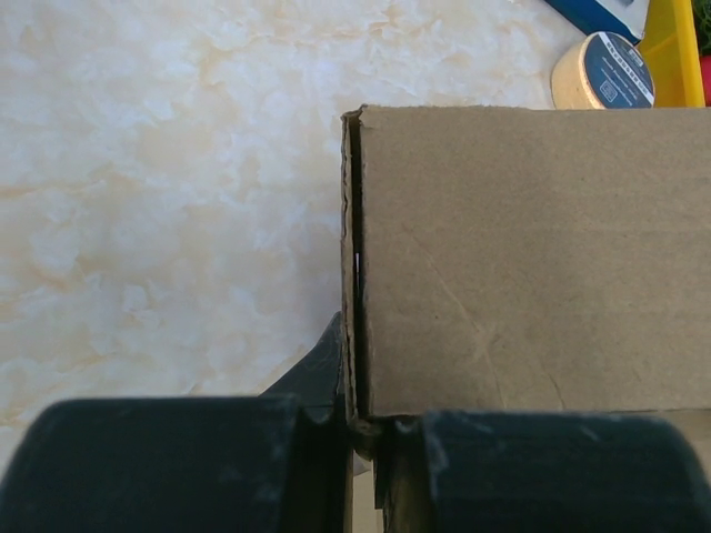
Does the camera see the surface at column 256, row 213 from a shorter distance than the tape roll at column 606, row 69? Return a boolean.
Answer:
true
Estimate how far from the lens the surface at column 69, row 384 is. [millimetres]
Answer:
247 mm
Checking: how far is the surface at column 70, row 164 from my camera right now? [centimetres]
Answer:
26.8 cm
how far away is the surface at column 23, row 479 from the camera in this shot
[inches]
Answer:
1.2 in
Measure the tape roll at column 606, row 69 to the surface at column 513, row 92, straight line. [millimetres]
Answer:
93 mm
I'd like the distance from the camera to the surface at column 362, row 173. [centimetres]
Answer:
7.8 cm
